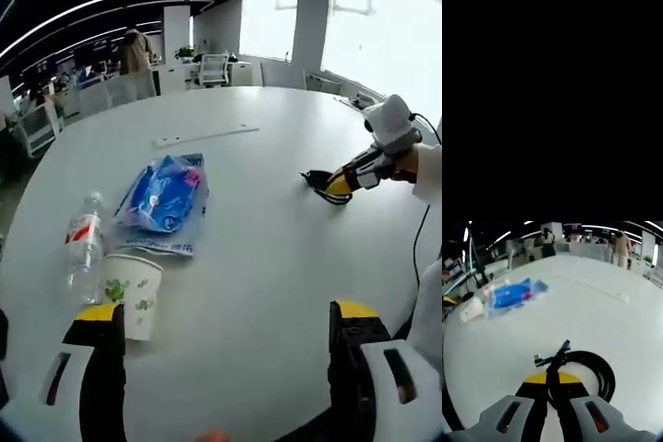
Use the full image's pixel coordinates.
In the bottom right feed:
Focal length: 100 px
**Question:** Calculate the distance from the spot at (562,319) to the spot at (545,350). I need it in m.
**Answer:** ~0.082 m

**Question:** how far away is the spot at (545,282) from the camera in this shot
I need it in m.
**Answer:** ~0.350 m

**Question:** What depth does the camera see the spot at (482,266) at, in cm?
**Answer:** ~47.5 cm

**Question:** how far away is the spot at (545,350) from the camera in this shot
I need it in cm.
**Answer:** ~17.3 cm

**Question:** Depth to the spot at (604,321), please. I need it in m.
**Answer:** ~0.200 m

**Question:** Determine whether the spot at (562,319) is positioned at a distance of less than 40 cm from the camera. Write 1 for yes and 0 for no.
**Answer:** 1

